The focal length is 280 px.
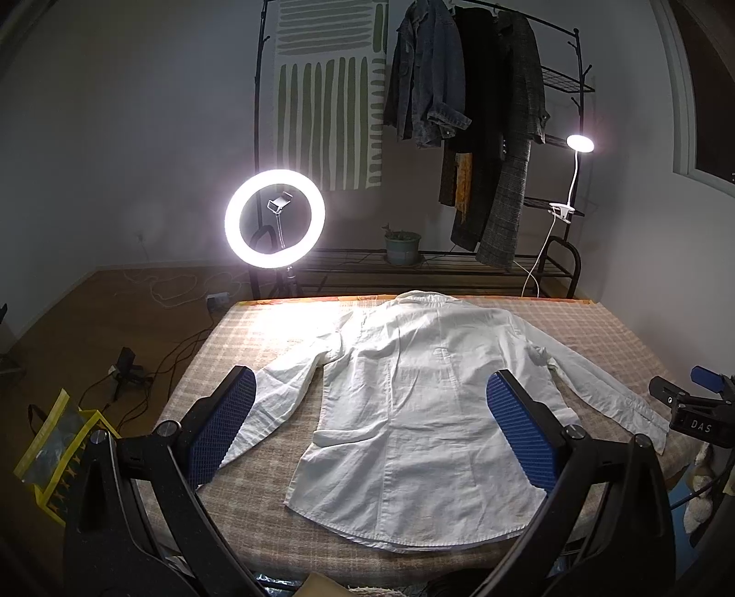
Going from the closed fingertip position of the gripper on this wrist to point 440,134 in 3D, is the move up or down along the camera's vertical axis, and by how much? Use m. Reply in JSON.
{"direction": "up", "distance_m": 0.514}

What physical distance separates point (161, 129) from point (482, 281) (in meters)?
1.872

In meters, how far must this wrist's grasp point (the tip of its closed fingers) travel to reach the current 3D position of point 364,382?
0.359

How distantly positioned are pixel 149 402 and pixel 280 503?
2.558ft

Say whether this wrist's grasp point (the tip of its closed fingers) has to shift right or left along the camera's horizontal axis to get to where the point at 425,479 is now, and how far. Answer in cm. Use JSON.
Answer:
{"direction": "right", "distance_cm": 7.7}

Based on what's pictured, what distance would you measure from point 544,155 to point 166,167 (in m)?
2.145

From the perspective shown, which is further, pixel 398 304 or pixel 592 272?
pixel 592 272

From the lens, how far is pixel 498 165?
32.51 inches

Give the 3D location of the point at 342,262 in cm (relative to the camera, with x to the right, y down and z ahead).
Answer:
(-10.5, -12.7, 118.2)

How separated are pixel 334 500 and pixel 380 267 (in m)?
0.926

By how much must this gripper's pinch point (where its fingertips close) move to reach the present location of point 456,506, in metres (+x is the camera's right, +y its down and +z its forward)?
(0.112, 0.236, 0.138)

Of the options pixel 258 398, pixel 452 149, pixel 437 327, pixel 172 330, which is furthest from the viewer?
pixel 172 330

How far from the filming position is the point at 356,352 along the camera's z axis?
1.763 ft

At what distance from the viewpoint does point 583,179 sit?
1.190 metres

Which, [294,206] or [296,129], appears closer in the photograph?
[294,206]

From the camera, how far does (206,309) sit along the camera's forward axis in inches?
47.28

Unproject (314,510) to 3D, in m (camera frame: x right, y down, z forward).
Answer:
(-0.067, 0.273, 0.272)

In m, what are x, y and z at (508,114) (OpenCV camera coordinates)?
(0.451, -0.572, 0.689)

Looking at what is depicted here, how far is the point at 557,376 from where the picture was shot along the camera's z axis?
44.4 cm

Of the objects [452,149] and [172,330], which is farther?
[172,330]

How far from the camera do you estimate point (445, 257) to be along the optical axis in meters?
1.228

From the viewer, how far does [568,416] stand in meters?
0.348

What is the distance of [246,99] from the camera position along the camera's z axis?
3.445 feet

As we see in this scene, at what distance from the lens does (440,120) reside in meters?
0.683

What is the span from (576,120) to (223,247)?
1.972m

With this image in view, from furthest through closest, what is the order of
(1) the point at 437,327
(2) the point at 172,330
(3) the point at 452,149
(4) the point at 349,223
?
(4) the point at 349,223, (2) the point at 172,330, (3) the point at 452,149, (1) the point at 437,327

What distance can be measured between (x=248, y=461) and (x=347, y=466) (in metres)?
0.146
